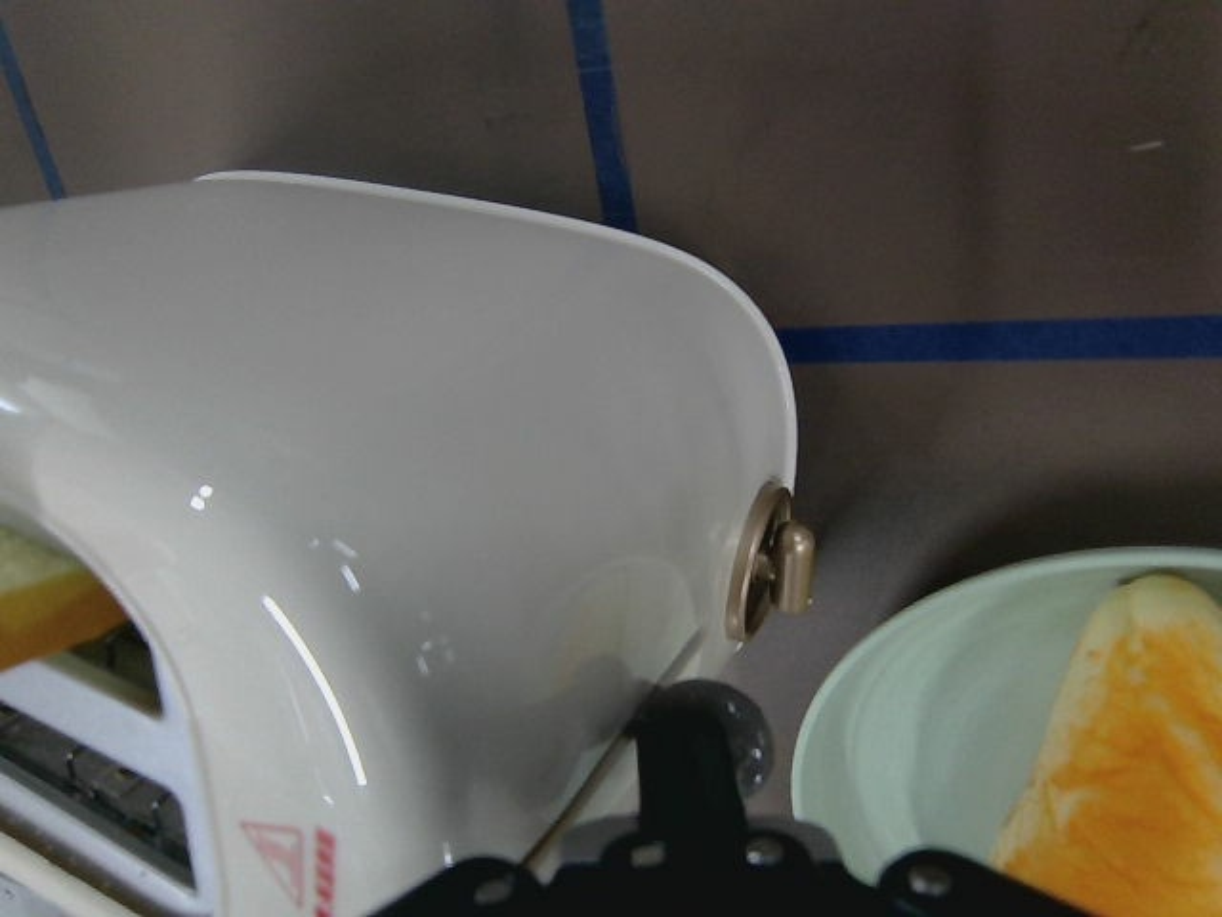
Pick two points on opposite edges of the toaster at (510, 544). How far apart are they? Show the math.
True span ~ 15.1 cm
Edges: (46, 544), (812, 544)
Span in pixels = 812 - 46 = 766 px
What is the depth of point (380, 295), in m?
0.166
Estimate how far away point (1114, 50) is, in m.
0.182
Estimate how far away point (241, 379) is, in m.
0.133
